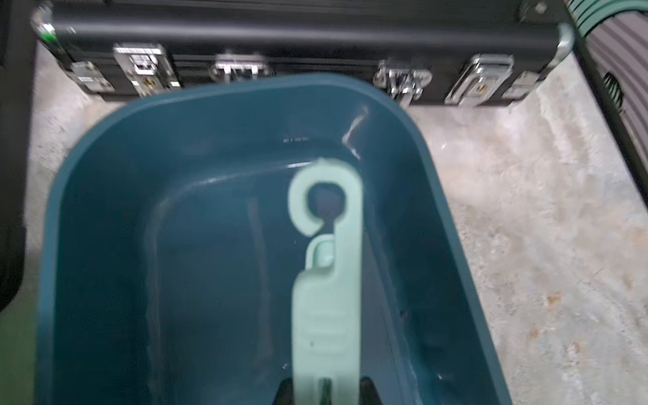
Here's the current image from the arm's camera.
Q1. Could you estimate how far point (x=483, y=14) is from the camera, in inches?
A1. 8 inches

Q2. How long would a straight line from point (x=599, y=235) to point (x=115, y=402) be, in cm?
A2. 30 centimeters

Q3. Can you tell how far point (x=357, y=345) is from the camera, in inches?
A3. 3 inches

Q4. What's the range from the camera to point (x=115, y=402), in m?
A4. 0.14 meters

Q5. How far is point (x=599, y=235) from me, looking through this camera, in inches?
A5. 9 inches

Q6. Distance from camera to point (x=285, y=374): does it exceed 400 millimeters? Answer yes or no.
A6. no

